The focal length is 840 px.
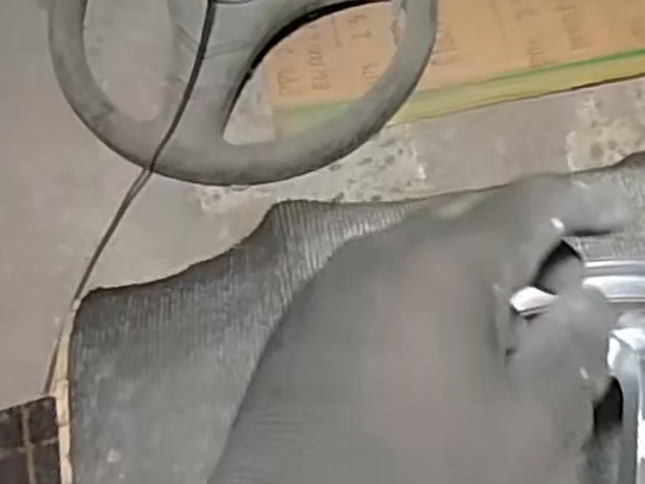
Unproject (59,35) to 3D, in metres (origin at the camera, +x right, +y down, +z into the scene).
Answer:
(-0.279, -0.219, 0.883)

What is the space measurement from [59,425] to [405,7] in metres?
0.55

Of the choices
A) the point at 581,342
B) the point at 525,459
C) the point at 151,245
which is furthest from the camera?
the point at 151,245

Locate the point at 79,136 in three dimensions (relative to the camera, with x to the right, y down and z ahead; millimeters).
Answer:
(-249, -109, 863)

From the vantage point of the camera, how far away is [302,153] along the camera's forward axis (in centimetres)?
80.7

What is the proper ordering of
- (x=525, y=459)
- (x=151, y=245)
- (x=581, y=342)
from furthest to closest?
1. (x=151, y=245)
2. (x=581, y=342)
3. (x=525, y=459)

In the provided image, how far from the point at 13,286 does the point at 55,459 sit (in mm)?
304

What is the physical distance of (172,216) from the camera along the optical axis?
2.714 feet

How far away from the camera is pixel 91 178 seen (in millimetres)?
854

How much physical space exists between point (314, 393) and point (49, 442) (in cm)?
42.7

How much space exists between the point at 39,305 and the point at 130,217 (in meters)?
0.12

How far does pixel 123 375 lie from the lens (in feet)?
1.92

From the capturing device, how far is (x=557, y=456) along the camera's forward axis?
0.20 meters

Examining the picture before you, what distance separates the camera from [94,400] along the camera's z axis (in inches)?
22.67

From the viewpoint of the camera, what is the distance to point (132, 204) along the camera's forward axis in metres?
0.83

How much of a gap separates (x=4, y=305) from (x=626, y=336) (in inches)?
24.10

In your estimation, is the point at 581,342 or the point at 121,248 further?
the point at 121,248

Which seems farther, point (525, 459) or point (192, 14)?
point (192, 14)

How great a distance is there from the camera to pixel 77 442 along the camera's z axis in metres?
0.57

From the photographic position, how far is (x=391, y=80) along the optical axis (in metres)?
0.83

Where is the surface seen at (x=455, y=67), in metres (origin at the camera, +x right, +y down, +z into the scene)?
(0.142, -0.186, 0.875)

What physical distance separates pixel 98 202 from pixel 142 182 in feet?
0.16
